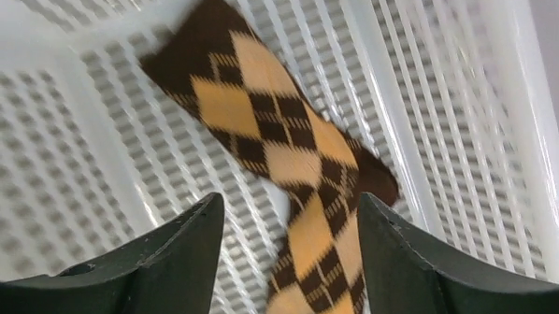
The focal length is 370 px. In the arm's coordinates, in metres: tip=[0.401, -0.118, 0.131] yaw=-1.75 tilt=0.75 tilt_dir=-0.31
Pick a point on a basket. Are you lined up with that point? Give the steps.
Basket: at (397, 22)
Going straight down, the gripper lands at: (273, 160)
Offset right in the image: about 0.074 m
Offset up in the image: about 0.088 m
Image right, in the arm's axes = (cos(yaw), sin(yaw)) = (cos(-1.75), sin(-1.75)) = (-0.178, -0.984)
Image up, in the arm's axes = (-sin(yaw), cos(yaw)) = (0.984, -0.178)
Move = offset right * image right + offset up * image up = 0.074 * (-0.178, -0.984) + 0.088 * (0.984, -0.178) = (0.073, -0.088) m
Goal = tip + move = (0.401, -0.118) + (0.073, -0.088) = (0.474, -0.206) m
Length of the move = sqrt(0.073^2 + (-0.088)^2) = 0.114 m
Lined up (within 0.02 m)? 0.114 >= 0.02, so no
